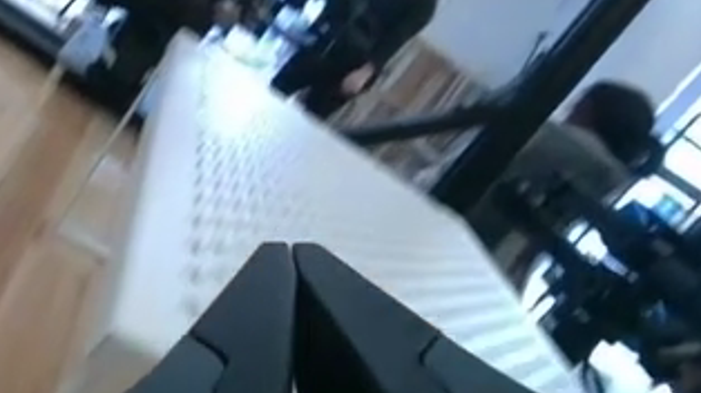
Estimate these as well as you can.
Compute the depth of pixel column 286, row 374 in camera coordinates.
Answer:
around 6.8 centimetres
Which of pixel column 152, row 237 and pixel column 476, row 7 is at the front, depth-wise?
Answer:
pixel column 152, row 237
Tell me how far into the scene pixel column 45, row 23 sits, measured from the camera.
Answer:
around 73.2 centimetres
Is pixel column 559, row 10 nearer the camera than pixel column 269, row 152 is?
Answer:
no
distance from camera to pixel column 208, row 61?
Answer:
around 39.7 centimetres
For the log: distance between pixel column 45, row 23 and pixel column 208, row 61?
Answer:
around 43.2 centimetres
